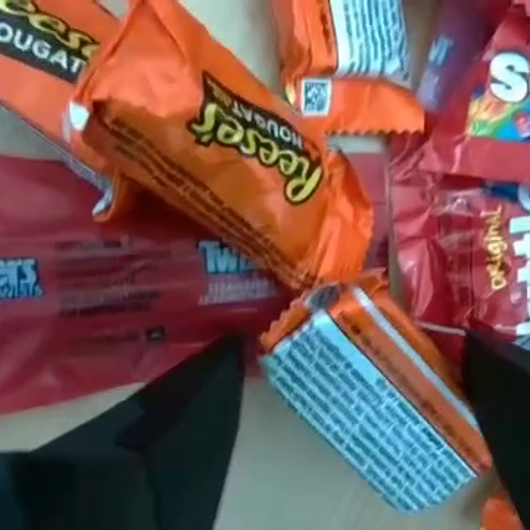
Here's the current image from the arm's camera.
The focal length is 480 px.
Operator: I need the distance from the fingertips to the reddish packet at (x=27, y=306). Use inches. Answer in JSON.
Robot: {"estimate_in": 2.7}
